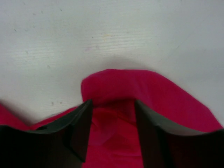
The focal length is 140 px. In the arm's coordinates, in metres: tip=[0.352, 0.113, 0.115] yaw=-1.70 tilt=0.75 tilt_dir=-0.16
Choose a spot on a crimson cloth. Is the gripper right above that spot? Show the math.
Crimson cloth: pixel (140, 88)
Spot straight below the gripper: (113, 96)
Error right in the image ≈ 0.040 m
Error up in the image ≈ 0.007 m
Image right, in the arm's axes = (cos(yaw), sin(yaw)) = (cos(-1.70), sin(-1.70)) = (-0.129, -0.992)
Image up, in the arm's axes = (-sin(yaw), cos(yaw)) = (0.992, -0.129)
Move = error right * image right + error up * image up = 0.040 * (-0.129, -0.992) + 0.007 * (0.992, -0.129) = (0.002, -0.041) m
Goal = tip + move = (0.352, 0.113) + (0.002, -0.041) = (0.354, 0.072) m
Distance to move = sqrt(0.002^2 + (-0.041)^2) = 0.041 m
Lined up (within 0.02 m)? 0.041 >= 0.02, so no
